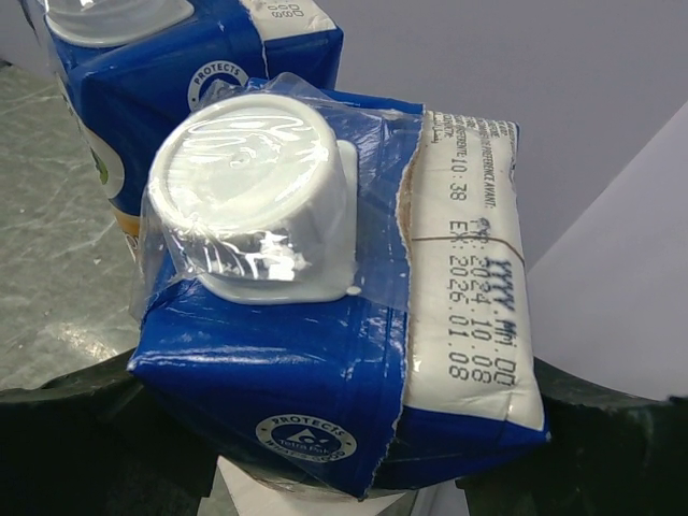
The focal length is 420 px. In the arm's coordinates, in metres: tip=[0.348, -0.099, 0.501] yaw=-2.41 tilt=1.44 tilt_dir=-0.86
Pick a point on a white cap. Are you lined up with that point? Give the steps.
White cap: pixel (84, 22)
Going straight down, the gripper lands at: (336, 308)
Error right in the image ≈ -0.064 m
Error up in the image ≈ 0.029 m
Image right, in the arm's axes = (cos(yaw), sin(yaw)) = (cos(-2.41), sin(-2.41)) = (-0.744, -0.668)
Image up, in the arm's axes = (-sin(yaw), cos(yaw)) = (0.668, -0.744)
Move = error right × image right + error up × image up = -0.064 × (-0.744, -0.668) + 0.029 × (0.668, -0.744) = (0.067, 0.021) m
Target = tip + move = (0.348, -0.099) + (0.067, 0.021) = (0.415, -0.078) m
Distance to move = √(0.067² + 0.021²) = 0.070 m
Lined up (within 0.02 m)? 0.070 ≥ 0.02, so no
